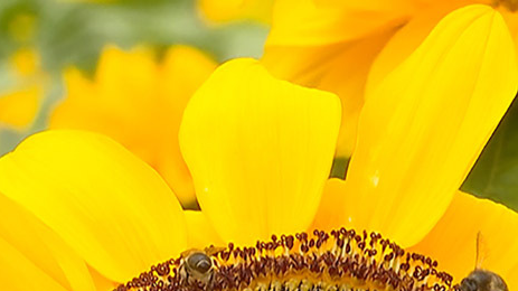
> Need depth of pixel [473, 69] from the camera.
about 16.5 inches
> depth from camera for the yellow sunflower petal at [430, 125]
about 16.6 inches
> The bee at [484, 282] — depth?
about 15.9 inches
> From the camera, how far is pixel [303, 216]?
about 16.8 inches
